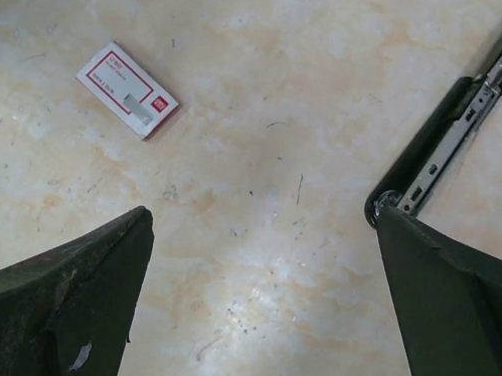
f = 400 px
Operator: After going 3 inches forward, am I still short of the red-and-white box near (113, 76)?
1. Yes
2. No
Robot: 1
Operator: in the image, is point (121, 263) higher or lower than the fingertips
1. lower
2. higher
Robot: 1
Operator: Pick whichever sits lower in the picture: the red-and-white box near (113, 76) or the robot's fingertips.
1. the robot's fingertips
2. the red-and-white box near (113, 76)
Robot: 1
